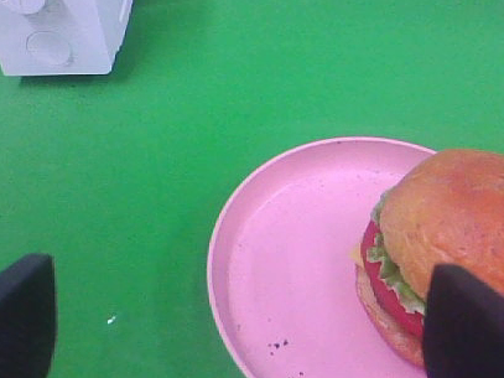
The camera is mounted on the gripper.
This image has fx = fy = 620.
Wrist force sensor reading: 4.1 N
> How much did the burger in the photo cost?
The photo can't tell us what the burger cost.
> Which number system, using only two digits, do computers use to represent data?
Binary
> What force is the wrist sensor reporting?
4.1 N
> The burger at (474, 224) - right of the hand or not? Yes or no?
yes
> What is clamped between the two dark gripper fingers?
Nothing
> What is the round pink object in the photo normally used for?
Serving food
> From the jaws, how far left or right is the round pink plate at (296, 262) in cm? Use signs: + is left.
-3.7
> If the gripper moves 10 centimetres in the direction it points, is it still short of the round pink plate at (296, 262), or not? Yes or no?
yes
